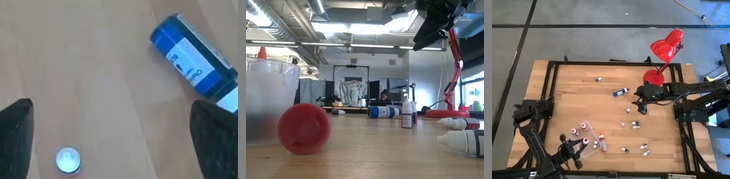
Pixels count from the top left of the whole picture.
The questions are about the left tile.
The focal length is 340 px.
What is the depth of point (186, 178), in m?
0.275
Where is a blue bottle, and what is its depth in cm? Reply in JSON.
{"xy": [196, 68], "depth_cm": 28.1}
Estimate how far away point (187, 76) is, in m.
0.289
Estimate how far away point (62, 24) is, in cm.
33.4
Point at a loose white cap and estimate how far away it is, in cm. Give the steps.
Position in the image: (68, 158)
Endpoints: (68, 147), (68, 174)
Apparent span = 174 − 147 = 27 px
Physical span ≈ 2.0 cm
Distance from the camera = focal length × physical span ÷ apparent span = 340 × 2.0 ÷ 27 = 25.2 cm
